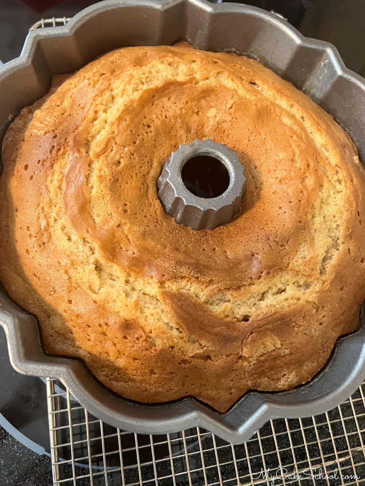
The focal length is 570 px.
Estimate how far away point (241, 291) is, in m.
0.33
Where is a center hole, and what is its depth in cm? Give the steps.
Position in the image: (205, 176)
Edge pixels: (182, 167), (228, 186)
Apparent span = √((228 − 182)² + (186 − 167)²) = 50 px
Actual span ≈ 3.5 cm
Depth = focal length × actual span ÷ apparent span = 570 × 3.5 ÷ 50 = 39.9 cm
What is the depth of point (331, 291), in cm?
33.9
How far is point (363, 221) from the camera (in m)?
0.35
